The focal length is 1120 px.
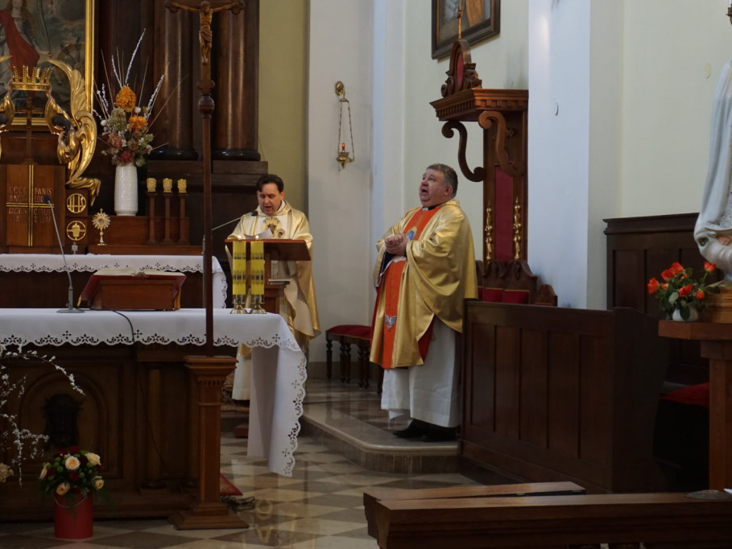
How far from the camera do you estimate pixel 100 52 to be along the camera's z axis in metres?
11.2

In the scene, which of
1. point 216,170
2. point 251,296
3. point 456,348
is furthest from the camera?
point 216,170

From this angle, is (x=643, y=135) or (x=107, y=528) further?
(x=643, y=135)

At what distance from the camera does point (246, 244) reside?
6.12 m

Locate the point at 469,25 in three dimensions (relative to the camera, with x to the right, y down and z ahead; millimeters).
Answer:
(879, -2125, 9521)

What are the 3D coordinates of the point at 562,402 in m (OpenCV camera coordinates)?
(0.97, 0.63, 5.49)

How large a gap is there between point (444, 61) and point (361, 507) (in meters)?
5.39

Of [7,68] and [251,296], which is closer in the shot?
[251,296]

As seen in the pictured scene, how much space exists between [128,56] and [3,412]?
6532 mm

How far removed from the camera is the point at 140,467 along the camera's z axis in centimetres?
538

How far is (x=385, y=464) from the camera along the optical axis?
22.5ft

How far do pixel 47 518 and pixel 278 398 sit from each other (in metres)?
1.21

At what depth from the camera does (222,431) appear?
849 cm

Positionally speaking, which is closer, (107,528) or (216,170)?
(107,528)

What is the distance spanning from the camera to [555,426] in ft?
18.3

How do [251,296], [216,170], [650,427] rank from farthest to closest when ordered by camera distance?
[216,170], [251,296], [650,427]

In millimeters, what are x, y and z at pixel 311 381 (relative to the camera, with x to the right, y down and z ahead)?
(-539, 1058, 10994)

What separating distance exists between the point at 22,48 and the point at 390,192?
3.87 meters

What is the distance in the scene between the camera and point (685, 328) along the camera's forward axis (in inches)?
166

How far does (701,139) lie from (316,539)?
9.89 feet

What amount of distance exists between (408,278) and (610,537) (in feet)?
15.0

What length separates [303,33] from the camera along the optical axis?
1202cm

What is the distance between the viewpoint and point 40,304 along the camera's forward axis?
27.8 feet
